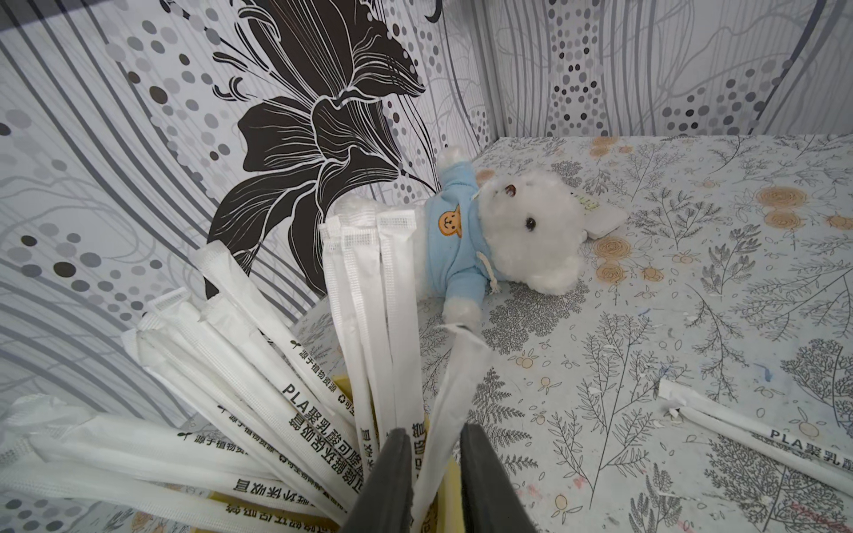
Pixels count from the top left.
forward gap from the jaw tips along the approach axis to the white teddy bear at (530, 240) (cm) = 22.8
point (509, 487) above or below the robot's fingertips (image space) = below
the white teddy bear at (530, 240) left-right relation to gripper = right
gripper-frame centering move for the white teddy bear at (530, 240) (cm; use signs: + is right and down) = (10.2, 2.9)
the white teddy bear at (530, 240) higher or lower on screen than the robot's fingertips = higher
